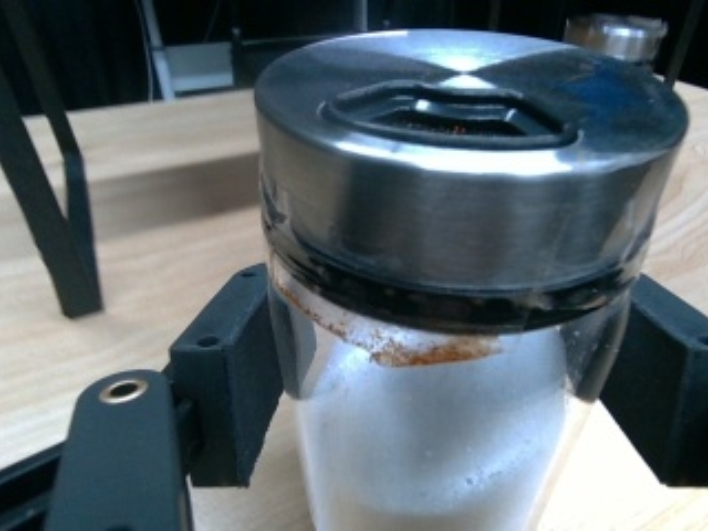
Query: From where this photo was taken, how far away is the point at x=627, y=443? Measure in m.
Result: 0.171 metres
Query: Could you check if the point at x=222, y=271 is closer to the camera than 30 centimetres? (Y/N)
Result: Y
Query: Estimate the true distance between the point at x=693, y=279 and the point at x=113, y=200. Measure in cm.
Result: 35.1 centimetres
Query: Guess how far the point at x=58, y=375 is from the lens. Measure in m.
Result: 0.195 metres
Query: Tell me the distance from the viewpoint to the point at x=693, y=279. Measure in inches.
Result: 10.1 inches
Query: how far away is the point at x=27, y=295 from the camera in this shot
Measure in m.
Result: 0.235 metres
